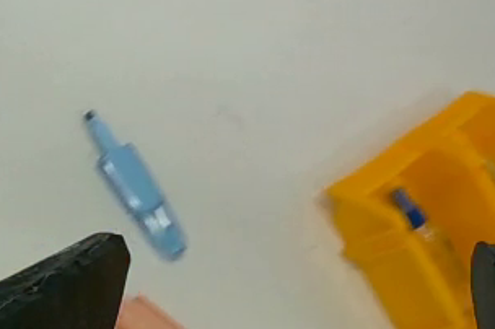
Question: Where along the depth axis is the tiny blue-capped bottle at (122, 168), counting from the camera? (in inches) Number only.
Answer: 17

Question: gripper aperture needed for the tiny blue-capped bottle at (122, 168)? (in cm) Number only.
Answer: 3

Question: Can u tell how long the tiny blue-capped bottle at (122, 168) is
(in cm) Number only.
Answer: 11

